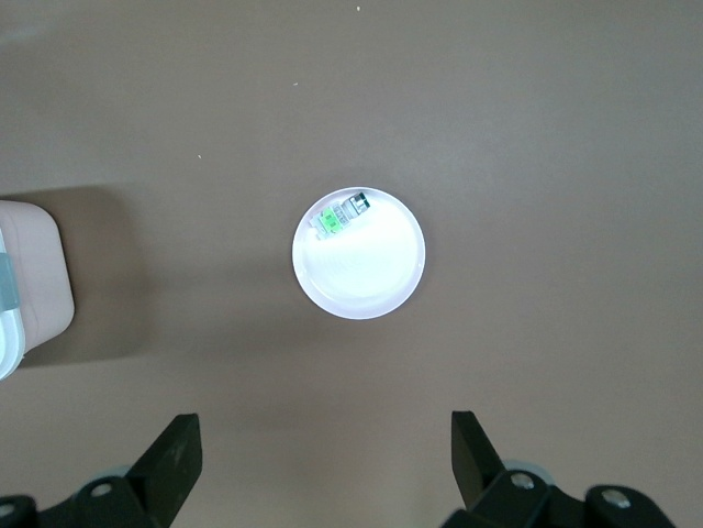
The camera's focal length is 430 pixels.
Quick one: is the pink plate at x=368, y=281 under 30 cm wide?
Yep
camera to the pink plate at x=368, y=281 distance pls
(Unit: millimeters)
610 mm
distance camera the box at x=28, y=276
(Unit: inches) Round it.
21 in
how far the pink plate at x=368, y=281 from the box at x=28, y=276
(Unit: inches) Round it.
17 in
